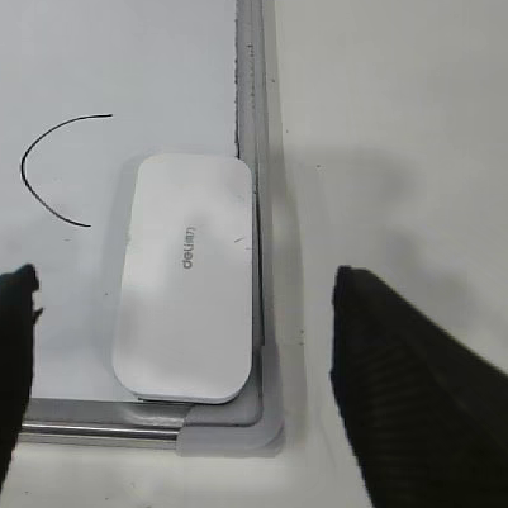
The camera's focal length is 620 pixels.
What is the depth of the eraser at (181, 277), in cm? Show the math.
Actual size ≈ 6.0 cm
Opposite edges: (122, 275), (253, 281)
Size in the image = sqrt((253 - 122)^2 + (281 - 275)^2) = 131 px
Distance = focal length * actual size / size in the image = 620 * 6.0 / 131 = 28.4 cm
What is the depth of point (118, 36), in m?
0.43
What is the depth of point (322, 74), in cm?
41.8
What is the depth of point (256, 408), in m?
0.28
